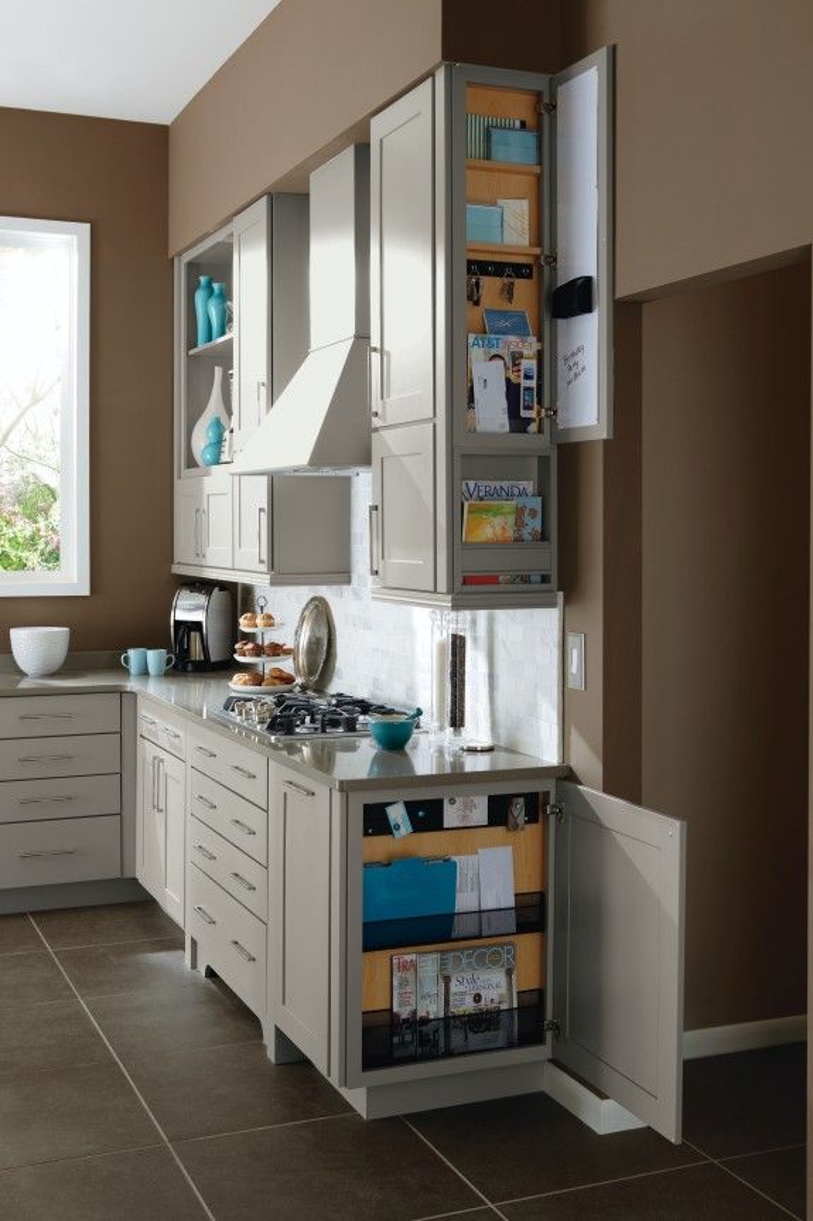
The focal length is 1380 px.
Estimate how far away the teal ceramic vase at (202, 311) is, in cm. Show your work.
Opposite edges: (204, 275), (201, 346)
Real size ≈ 28.8 cm
Size in pixels = sqrt((204 - 201)^2 + (346 - 275)^2) = 71 px
Depth = focal length * real size / size in pixels = 1380 * 28.8 / 71 = 559.8 cm
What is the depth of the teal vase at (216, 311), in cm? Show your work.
Opposite edges: (217, 282), (217, 339)
Real size ≈ 22.6 cm
Size in pixels = 339 - 282 = 57 px
Depth = focal length * real size / size in pixels = 1380 * 22.6 / 57 = 547.2 cm
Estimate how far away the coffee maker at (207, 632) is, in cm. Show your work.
Opposite edges: (203, 582), (203, 671)
Real size ≈ 36.7 cm
Size in pixels = 671 - 582 = 89 px
Depth = focal length * real size / size in pixels = 1380 * 36.7 / 89 = 569.1 cm
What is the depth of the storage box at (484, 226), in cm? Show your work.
Opposite edges: (484, 204), (484, 244)
Real size ≈ 9.7 cm
Size in pixels = 244 - 204 = 40 px
Depth = focal length * real size / size in pixels = 1380 * 9.7 / 40 = 334.6 cm
